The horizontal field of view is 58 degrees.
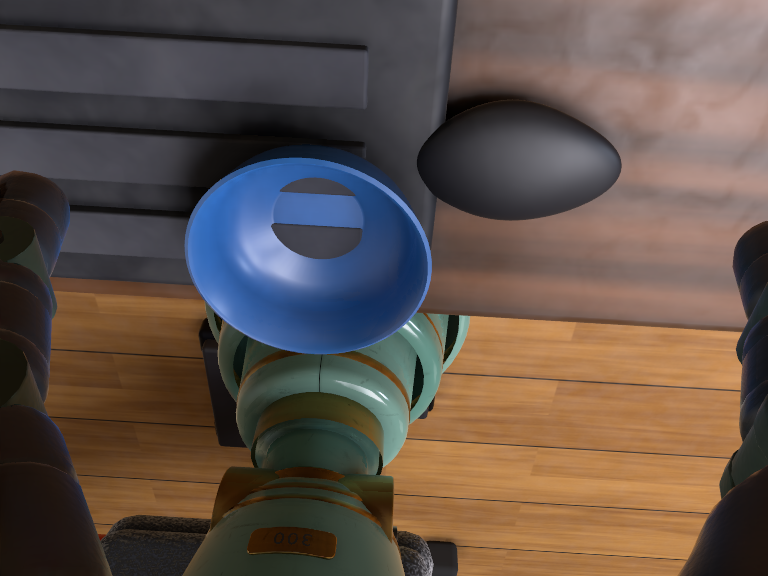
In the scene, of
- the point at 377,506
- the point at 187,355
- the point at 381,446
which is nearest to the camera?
the point at 377,506

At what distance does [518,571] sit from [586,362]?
35.55 inches

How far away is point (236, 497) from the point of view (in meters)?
0.537

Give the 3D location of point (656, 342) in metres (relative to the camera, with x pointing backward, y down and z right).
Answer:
(-1.443, 0.115, 0.573)

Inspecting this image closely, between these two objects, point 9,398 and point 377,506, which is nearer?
point 9,398

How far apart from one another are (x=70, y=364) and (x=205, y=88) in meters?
1.408

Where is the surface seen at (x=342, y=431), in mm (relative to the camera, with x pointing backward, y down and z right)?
(-598, 125, -36)

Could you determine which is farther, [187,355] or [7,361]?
[187,355]

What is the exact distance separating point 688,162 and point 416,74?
161 millimetres

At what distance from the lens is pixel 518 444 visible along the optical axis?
168.0cm

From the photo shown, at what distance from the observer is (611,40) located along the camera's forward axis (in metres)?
0.335

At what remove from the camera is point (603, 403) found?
157.2cm

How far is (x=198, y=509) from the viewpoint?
192.4 cm

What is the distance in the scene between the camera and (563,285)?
1.422ft

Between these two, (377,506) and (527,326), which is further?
(527,326)

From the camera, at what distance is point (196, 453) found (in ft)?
5.767

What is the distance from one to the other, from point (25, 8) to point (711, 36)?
325mm

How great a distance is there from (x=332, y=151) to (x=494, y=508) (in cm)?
170.4

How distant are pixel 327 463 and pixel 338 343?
0.223 meters

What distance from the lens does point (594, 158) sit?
348 millimetres

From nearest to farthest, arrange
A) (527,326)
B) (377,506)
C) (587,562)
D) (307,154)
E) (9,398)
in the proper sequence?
(9,398) < (307,154) < (377,506) < (527,326) < (587,562)

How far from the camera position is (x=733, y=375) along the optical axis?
149.6cm

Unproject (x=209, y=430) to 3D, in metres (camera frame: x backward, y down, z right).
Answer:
(-1.695, 0.352, -0.431)
